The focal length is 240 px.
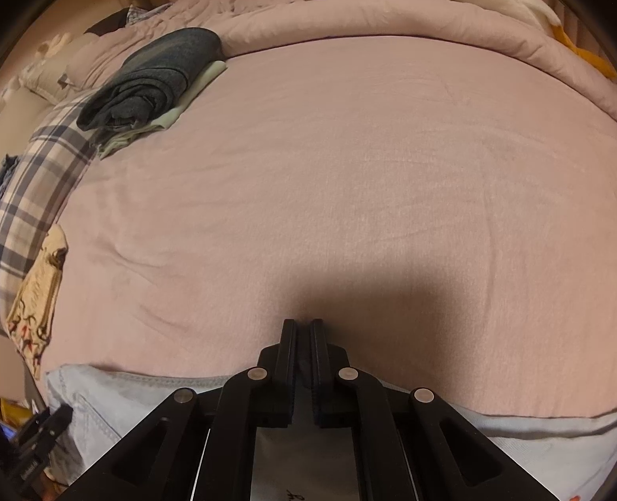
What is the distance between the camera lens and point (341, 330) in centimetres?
9.7

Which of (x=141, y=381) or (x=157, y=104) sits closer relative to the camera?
(x=141, y=381)

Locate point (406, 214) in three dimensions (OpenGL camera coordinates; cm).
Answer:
(4.8, 1.8, -11.4)

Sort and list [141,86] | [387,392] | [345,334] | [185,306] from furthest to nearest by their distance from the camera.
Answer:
[141,86] > [185,306] > [345,334] > [387,392]

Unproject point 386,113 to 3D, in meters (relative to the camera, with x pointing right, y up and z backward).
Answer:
(0.057, 0.102, -0.154)

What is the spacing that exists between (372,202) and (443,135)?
79 mm

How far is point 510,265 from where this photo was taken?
0.288 feet

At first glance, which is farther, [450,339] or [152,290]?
[152,290]

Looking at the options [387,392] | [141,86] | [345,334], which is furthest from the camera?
[141,86]

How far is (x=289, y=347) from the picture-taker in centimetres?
8.7

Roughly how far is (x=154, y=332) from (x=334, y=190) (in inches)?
5.26

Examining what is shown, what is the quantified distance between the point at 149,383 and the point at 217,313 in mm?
67

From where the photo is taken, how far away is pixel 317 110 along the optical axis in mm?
174

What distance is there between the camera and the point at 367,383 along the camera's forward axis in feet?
0.22

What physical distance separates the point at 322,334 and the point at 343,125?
0.14 metres

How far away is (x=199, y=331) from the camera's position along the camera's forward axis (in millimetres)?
112

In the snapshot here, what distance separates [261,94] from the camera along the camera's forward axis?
21.6cm

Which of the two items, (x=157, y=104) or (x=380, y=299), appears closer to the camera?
(x=380, y=299)

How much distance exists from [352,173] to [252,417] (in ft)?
0.42

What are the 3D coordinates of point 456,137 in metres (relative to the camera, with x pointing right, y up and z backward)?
(0.099, 0.077, -0.130)

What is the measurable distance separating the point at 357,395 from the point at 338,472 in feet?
0.17

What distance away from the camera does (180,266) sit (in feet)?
0.44

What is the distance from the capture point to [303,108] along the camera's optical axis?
0.592 ft
